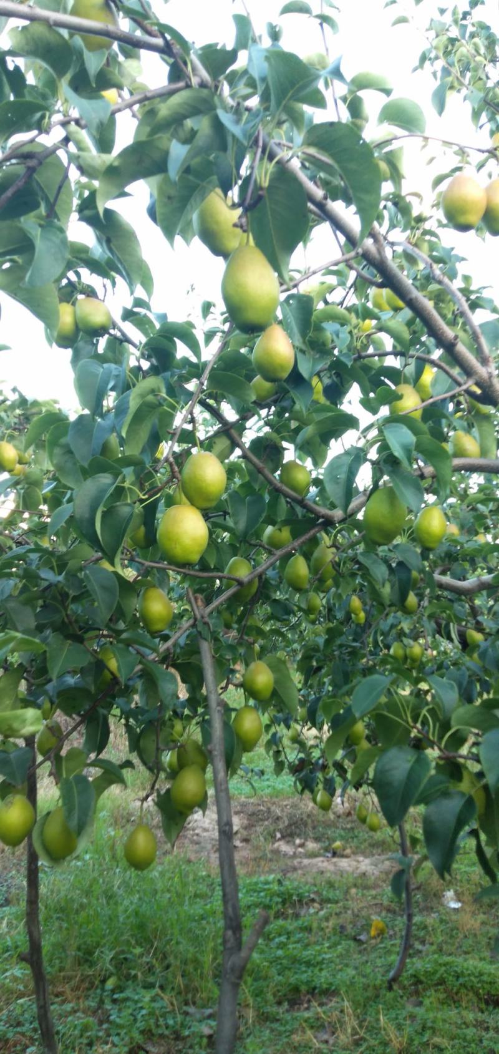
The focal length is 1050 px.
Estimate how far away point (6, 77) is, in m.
1.96
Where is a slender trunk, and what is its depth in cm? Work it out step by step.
Position in the image: (408, 914)
Edges: (391, 990), (403, 825)
Apparent size = √((403 - 391)² + (990 - 825)²) = 165 px
Actual size ≈ 75.0 cm
Depth = focal length × actual size / apparent size = 1050 × 75.0 / 165 = 477.3 cm
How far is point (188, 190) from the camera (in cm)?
199.8
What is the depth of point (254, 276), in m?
2.03
